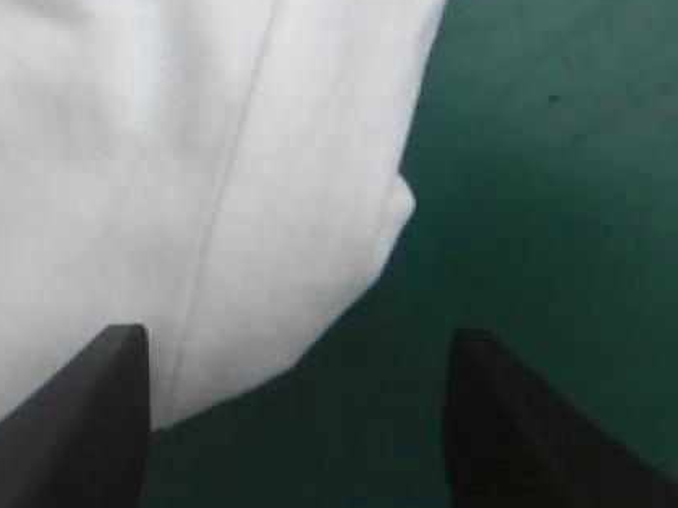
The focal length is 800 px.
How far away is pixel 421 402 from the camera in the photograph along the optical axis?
0.514 feet

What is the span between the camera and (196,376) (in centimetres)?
14.4

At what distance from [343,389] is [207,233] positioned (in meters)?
0.04

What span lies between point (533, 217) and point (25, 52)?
0.09 m

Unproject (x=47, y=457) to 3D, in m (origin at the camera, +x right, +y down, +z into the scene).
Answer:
(-0.030, 0.021, 0.082)

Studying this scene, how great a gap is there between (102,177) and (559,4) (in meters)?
0.08

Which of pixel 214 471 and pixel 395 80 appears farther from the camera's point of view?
pixel 214 471

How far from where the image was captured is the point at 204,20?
0.412ft

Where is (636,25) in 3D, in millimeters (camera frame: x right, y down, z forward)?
(49, -38, 133)

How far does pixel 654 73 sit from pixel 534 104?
20mm

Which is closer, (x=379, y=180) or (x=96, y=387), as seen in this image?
(x=96, y=387)

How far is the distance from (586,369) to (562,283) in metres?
0.02

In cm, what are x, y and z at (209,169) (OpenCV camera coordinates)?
(-2.2, -1.4, 13.3)

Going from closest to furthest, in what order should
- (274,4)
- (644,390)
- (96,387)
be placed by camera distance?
1. (96,387)
2. (274,4)
3. (644,390)

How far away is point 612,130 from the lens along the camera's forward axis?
13.8 centimetres

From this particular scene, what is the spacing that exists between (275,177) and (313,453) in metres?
0.06

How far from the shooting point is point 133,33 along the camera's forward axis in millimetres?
128

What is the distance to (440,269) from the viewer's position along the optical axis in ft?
0.49

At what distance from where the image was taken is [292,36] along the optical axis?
4.91 inches

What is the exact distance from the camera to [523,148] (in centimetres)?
14.0

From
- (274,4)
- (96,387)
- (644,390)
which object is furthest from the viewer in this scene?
(644,390)

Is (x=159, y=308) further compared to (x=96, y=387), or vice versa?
(x=159, y=308)

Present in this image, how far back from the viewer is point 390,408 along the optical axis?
0.517 ft
